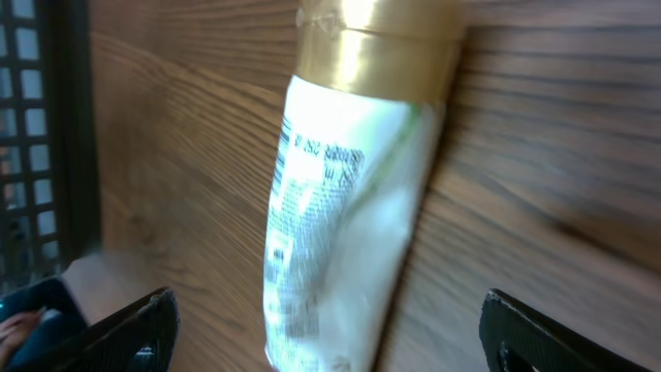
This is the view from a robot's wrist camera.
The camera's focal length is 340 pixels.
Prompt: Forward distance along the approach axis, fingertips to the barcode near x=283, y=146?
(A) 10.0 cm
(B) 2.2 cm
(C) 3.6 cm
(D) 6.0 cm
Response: C

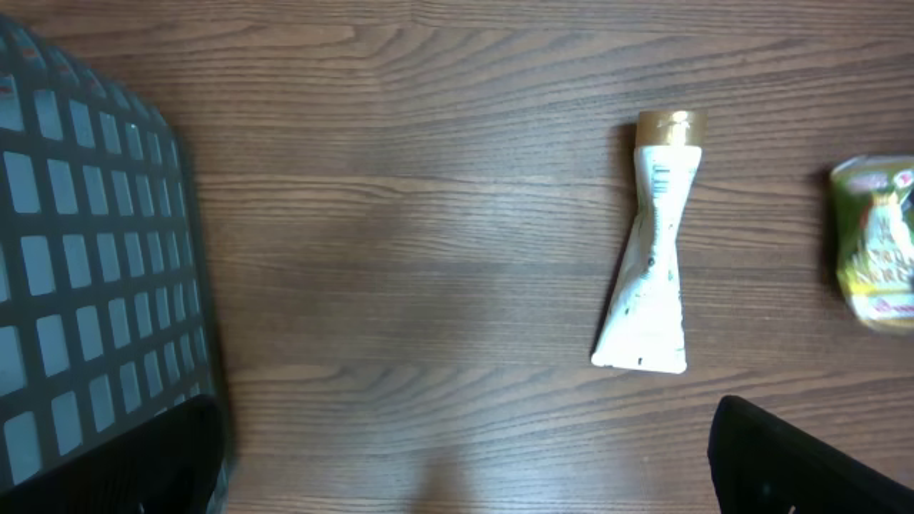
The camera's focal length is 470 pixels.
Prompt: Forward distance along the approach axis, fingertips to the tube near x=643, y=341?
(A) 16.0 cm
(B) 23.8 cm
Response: B

